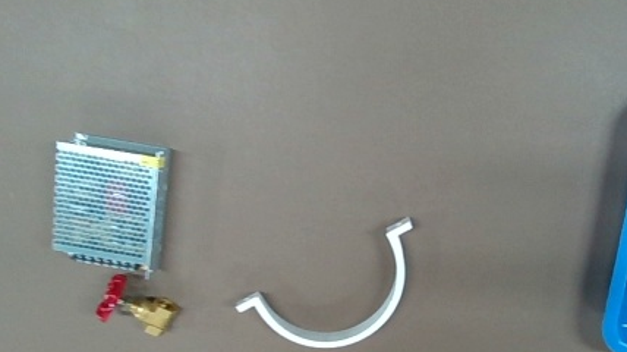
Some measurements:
**Tell me the distance from the viewpoint to the perforated metal box at pixel <112, 184>.**
roughly 549 mm

**Ignore everything else; how wide is the perforated metal box at pixel <112, 184>?**
roughly 106 mm

**dist the white curved clip at pixel <320, 339> to the perforated metal box at pixel <112, 184>?**
roughly 261 mm

**What distance separates the white curved clip at pixel <320, 339> from the camera?**
roughly 601 mm

